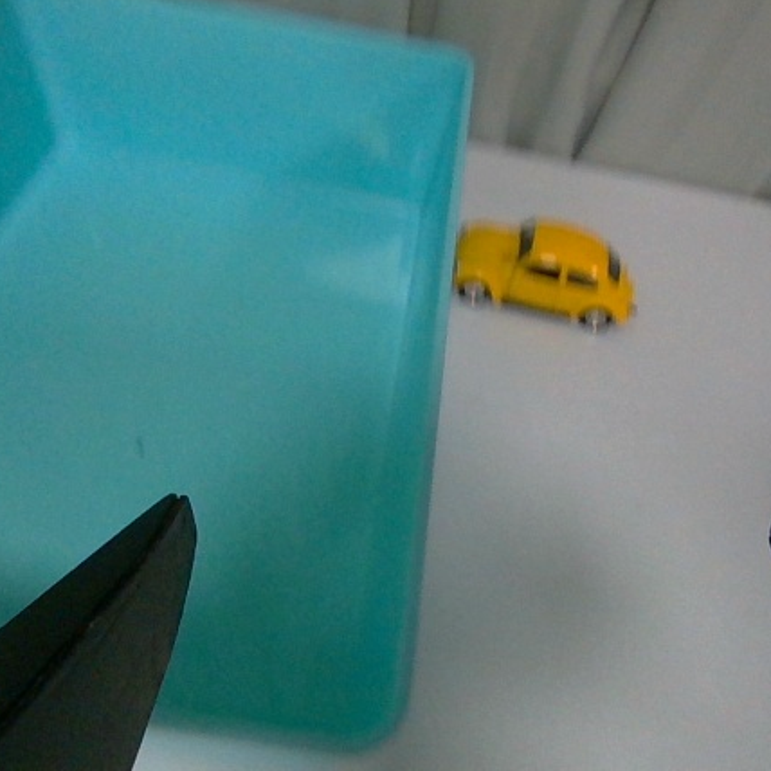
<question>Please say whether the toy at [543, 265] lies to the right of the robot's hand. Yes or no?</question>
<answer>yes</answer>
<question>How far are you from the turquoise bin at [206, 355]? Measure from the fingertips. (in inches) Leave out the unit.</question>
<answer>10.9</answer>
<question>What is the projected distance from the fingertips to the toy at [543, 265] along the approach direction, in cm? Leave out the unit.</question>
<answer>27.8</answer>
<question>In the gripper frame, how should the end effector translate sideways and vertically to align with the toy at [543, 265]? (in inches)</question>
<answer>2.5 to the right, 3.3 down</answer>
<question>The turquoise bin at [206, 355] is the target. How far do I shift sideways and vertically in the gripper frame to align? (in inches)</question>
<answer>4.3 to the left, 4.4 down</answer>
